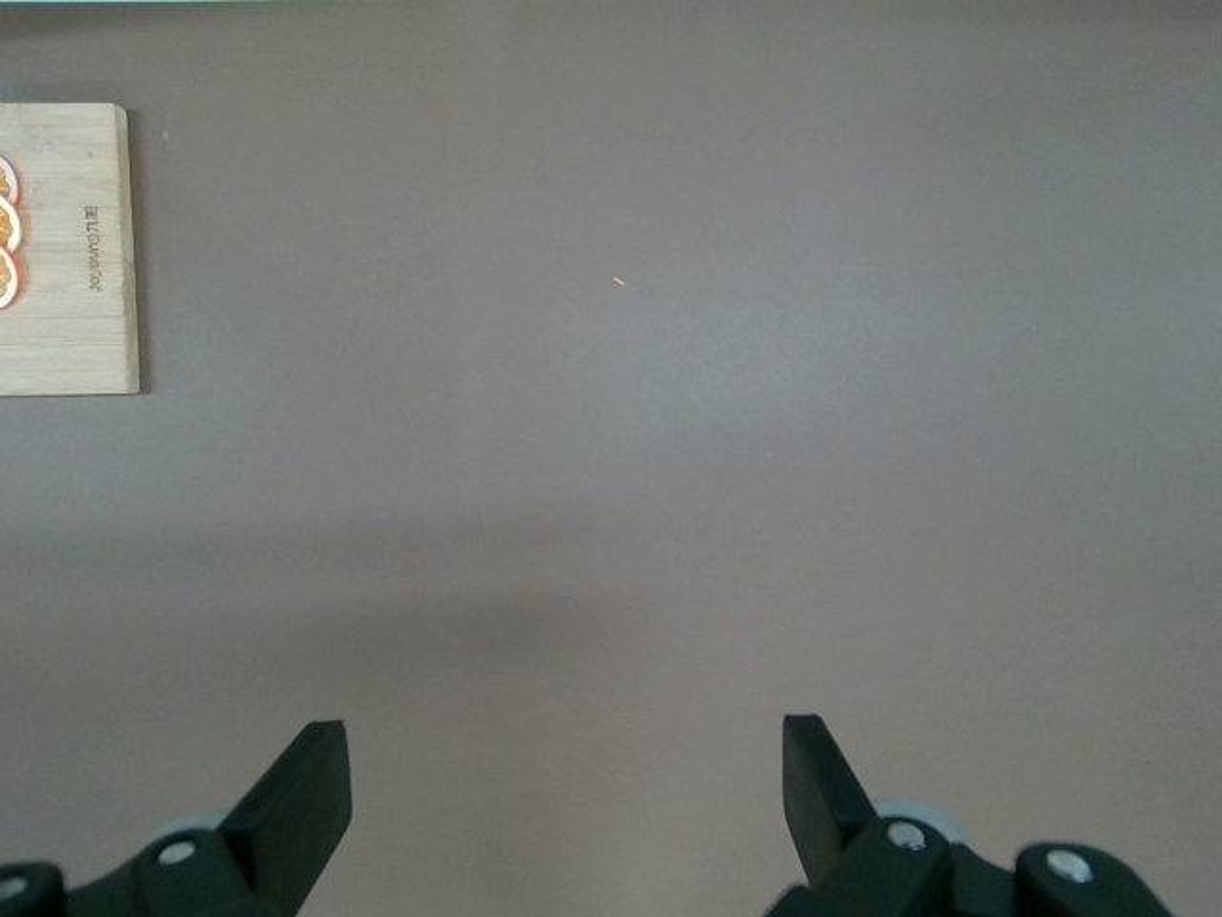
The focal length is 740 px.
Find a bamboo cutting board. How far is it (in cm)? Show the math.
Pixel: (65, 180)
Edge pixels: (69, 106), (69, 394)
Apparent size = 394 - 106 = 288 px
Real size ~ 23.5 cm
Distance from the camera = focal length * real size / apparent size = 740 * 23.5 / 288 = 60.4 cm
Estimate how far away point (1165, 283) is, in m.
0.627
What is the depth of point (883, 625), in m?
0.644
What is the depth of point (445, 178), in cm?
61.9
